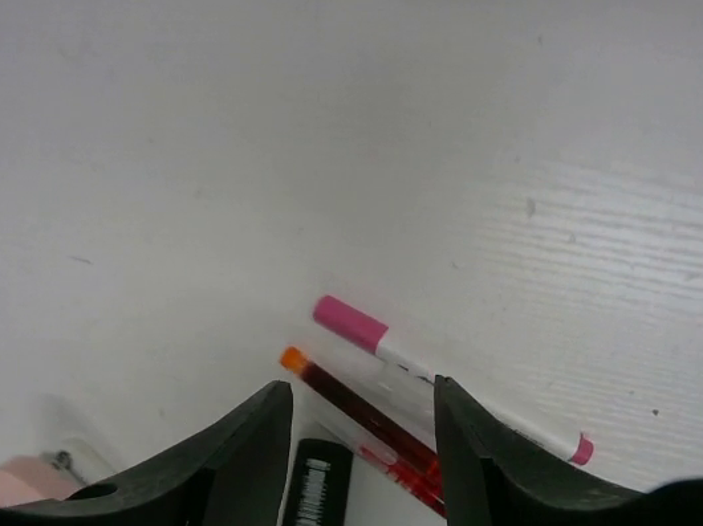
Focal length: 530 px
left or right of the jaws: the pink-and-white pen Left
Fingertips: closer than 20 centimetres to the blue-capped marker? Yes or no? Yes
Along the gripper's forward direction, how far do the fingertips have left to the pink-and-white pen? Round it. 6 centimetres
